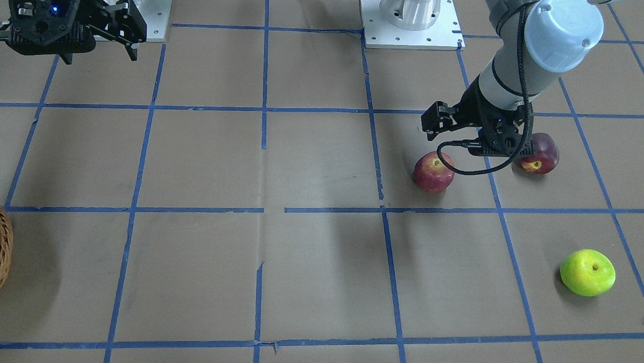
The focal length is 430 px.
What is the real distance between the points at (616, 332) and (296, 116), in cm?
72.1
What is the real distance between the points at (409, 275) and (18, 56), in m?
0.982
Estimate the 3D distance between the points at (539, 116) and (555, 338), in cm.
47.8
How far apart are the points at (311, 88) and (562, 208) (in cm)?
58.2
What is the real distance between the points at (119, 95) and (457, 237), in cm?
78.1
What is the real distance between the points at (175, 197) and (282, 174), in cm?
21.7
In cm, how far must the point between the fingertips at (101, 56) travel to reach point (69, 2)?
16.9
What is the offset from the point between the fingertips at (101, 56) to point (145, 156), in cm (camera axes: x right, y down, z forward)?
-3.0, 15.2, 26.6
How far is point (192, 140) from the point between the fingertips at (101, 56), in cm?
32.6
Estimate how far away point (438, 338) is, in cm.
74.9
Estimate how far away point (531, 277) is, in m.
0.811
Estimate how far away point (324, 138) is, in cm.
94.0
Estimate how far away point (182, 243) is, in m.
0.813
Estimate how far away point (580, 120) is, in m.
0.995
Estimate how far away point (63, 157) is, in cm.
89.3
